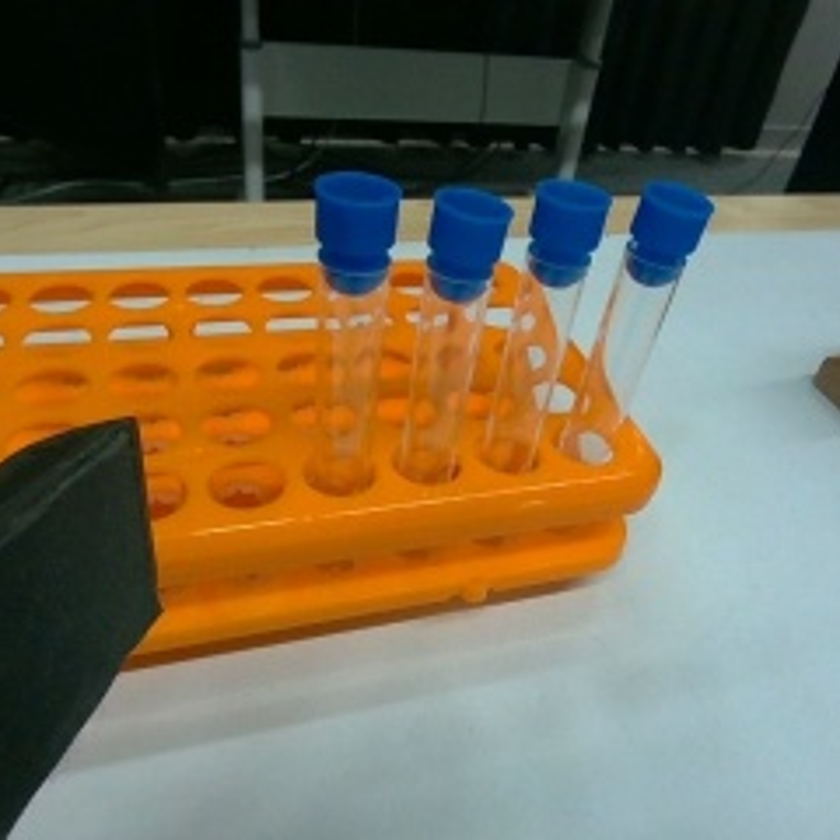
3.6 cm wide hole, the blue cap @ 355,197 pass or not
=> yep
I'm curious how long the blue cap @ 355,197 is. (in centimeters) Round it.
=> approximately 2 cm
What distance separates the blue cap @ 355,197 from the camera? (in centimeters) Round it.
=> approximately 15 cm
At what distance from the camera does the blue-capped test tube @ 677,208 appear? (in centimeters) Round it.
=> approximately 17 cm
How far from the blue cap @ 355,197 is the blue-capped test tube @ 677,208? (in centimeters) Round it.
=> approximately 7 cm
